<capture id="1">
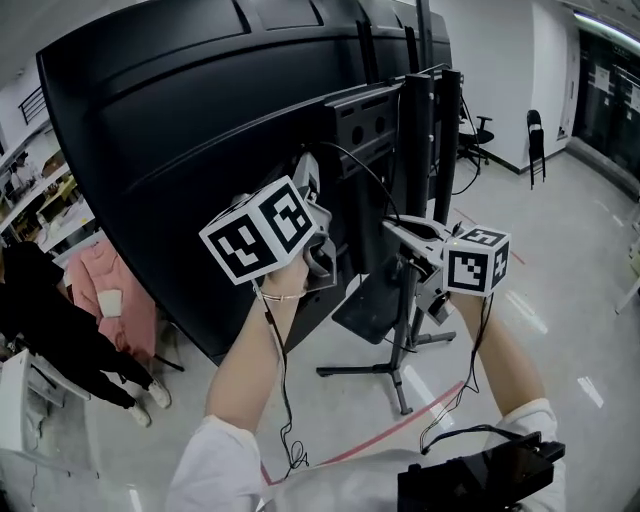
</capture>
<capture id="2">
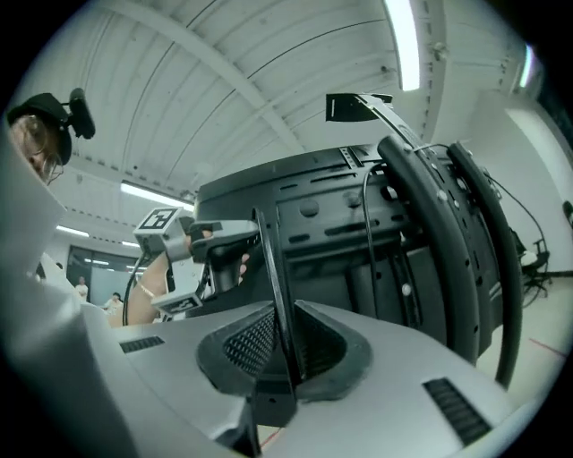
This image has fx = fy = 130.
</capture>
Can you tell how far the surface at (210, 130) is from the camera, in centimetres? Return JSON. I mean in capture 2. {"estimate_cm": 107.9}
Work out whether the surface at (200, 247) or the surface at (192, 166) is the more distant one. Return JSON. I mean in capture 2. {"estimate": "surface at (192, 166)"}
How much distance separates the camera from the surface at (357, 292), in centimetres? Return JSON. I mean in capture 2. {"estimate_cm": 20.9}
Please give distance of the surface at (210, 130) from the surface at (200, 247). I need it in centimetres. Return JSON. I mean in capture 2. {"estimate_cm": 155.0}
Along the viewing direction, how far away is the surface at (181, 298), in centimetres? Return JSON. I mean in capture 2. {"estimate_cm": 12.2}
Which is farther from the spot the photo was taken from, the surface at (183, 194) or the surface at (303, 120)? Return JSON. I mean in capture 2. {"estimate": "surface at (183, 194)"}
